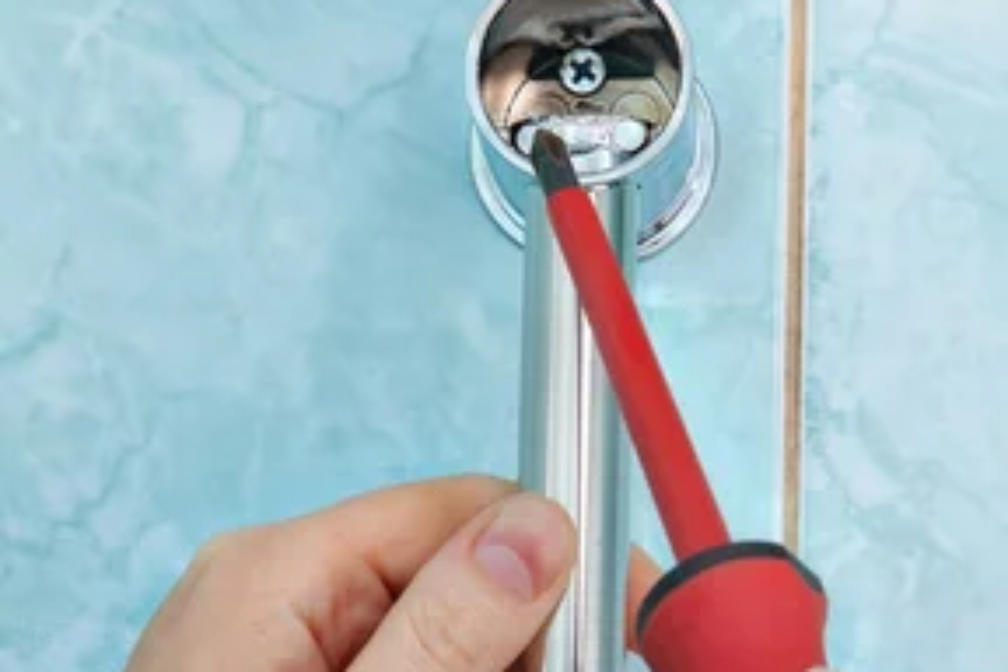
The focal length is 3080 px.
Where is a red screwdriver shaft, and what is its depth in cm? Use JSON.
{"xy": [628, 358], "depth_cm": 62.1}
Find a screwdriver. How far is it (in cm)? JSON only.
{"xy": [712, 572], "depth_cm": 56.0}
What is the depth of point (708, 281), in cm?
77.8
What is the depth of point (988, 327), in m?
0.774
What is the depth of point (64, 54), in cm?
79.0
